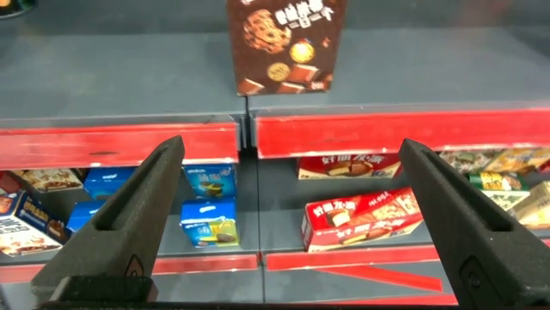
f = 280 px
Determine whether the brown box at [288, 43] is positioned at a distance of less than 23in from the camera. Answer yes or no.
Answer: Yes
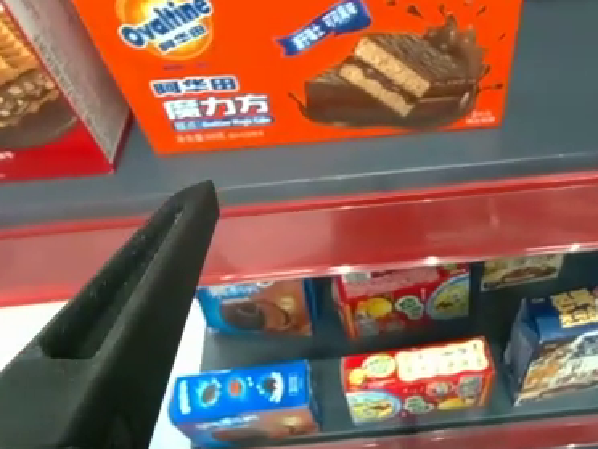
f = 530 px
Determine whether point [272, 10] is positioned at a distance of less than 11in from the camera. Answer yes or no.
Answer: Yes
